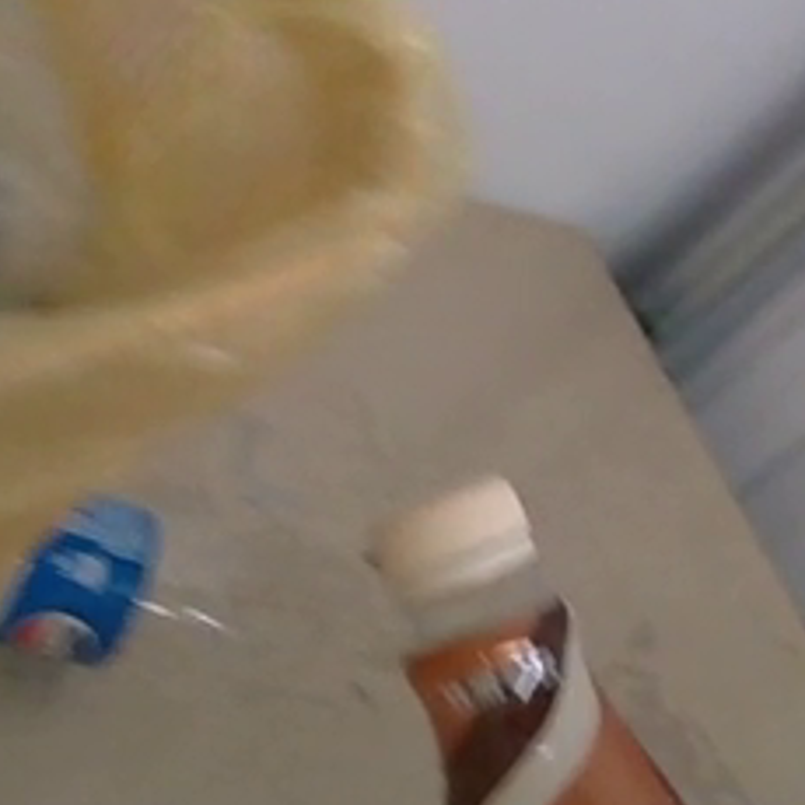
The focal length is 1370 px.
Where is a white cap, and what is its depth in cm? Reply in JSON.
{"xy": [467, 537], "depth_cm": 27.8}
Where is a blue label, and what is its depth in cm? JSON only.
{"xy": [71, 603], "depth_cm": 44.5}
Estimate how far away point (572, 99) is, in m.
0.878
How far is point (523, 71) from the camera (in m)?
0.838
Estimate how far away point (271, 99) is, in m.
0.267
